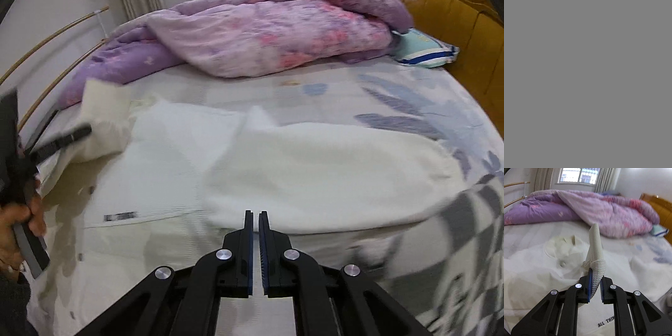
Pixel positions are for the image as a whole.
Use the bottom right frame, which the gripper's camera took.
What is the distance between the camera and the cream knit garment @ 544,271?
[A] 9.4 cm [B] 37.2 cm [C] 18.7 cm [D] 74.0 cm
[C] 18.7 cm

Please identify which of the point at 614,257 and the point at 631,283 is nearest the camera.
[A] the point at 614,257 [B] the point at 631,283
[B] the point at 631,283

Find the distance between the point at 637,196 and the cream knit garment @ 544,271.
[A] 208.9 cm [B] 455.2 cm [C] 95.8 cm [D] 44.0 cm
[A] 208.9 cm

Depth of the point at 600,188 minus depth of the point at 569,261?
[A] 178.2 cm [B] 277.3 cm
[A] 178.2 cm

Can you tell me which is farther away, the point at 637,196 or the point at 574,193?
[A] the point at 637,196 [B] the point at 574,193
[A] the point at 637,196

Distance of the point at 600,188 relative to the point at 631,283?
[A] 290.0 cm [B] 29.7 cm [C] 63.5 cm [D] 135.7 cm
[A] 290.0 cm

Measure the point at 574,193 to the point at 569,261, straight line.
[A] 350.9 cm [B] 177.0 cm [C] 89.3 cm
[C] 89.3 cm

